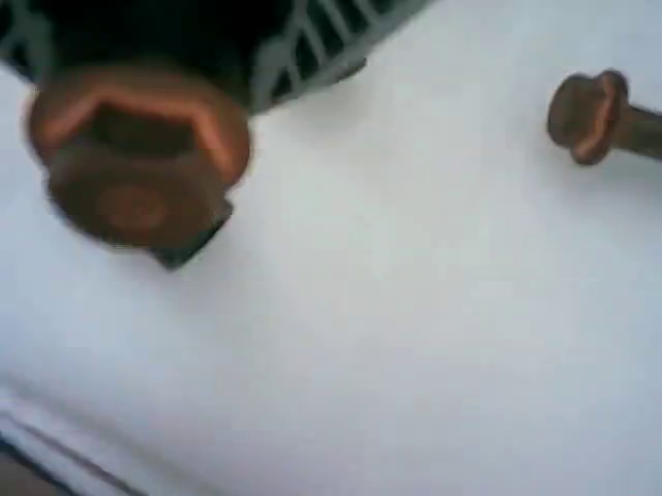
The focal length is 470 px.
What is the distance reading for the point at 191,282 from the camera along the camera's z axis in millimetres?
225

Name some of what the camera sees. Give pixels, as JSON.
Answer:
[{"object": "copper bolt", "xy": [136, 155]}, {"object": "black sleeve", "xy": [191, 242]}]

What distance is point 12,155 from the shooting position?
215mm

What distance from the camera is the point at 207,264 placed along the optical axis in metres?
0.225
